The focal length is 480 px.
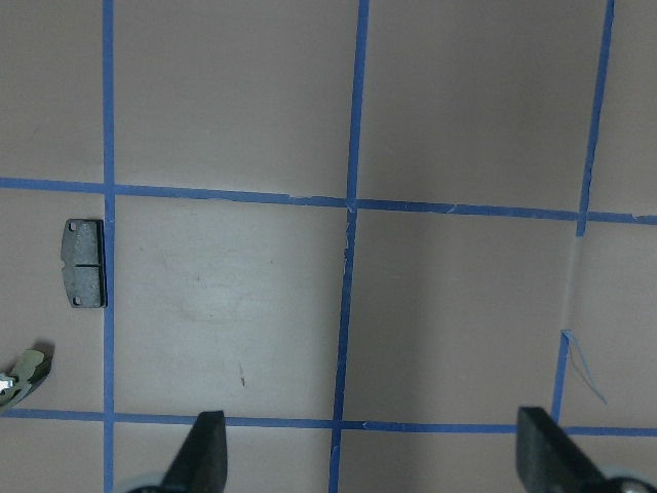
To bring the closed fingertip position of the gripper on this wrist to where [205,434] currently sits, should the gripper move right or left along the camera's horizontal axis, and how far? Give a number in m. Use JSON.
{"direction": "left", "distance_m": 0.046}

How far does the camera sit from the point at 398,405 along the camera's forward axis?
0.517 meters

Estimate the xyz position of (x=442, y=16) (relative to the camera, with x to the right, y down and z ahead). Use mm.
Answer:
(109, -226, 463)

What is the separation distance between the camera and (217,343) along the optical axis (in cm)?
49.7

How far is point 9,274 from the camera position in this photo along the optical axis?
0.476 m

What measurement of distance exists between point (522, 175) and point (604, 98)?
113 mm

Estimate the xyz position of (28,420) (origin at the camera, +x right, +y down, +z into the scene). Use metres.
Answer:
(-0.318, 0.181, 0.498)

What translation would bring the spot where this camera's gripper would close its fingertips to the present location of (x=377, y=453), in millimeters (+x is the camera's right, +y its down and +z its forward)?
(38, 168, 363)

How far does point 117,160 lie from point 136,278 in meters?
0.119

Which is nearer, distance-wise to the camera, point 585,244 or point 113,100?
point 113,100

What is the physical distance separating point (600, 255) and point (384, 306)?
0.774 feet

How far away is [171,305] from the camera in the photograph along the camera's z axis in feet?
1.604

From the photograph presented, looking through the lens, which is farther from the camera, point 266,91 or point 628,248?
point 628,248

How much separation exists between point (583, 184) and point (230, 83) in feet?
1.223

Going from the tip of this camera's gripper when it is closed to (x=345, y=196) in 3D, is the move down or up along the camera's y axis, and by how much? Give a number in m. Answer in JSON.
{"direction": "up", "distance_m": 0.110}

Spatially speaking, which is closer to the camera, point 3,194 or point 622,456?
point 3,194

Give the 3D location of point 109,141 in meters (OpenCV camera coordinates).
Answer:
(-0.216, -0.104, 0.463)

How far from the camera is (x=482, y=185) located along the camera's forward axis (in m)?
0.488

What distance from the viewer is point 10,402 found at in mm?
462

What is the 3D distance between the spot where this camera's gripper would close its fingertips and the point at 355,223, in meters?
0.337

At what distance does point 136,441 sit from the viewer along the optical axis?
19.96 inches

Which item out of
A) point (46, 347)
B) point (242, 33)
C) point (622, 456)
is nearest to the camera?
point (242, 33)

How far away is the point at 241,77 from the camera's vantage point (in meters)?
0.461

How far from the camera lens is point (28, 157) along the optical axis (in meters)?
0.462

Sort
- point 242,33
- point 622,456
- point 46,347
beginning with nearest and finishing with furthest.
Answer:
point 242,33 → point 46,347 → point 622,456

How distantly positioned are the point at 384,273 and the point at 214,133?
8.74 inches

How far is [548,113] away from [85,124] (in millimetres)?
458
